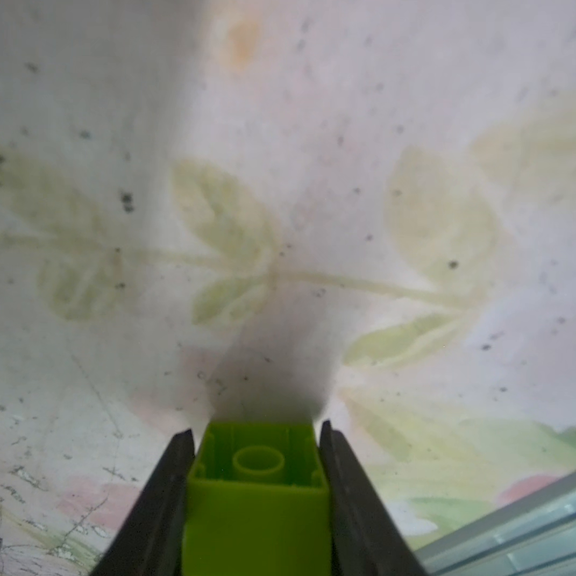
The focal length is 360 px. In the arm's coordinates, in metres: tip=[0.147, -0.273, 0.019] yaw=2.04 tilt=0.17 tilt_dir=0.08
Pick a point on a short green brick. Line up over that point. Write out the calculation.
Short green brick: at (258, 493)
Going straight down, the gripper lands at: (255, 454)
Gap right in the image ≈ 0.001 m
Gap up in the image ≈ 0.012 m, ignoring height (the point only appears below the landing spot because of the viewpoint)
Image right, in the arm's axes = (cos(yaw), sin(yaw)) = (cos(2.04), sin(2.04)) = (-0.452, 0.892)
Image up, in the arm's axes = (-sin(yaw), cos(yaw)) = (-0.892, -0.452)
Move = gap right × image right + gap up × image up = 0.001 × (-0.452, 0.892) + 0.012 × (-0.892, -0.452) = (-0.011, -0.005) m
New position = tip + move = (0.147, -0.273) + (-0.011, -0.005) = (0.136, -0.278) m
Distance to move = √((-0.011)² + (-0.005)²) = 0.012 m
Lined up to begin with (within 0.02 m)? 0.012 < 0.02, so yes
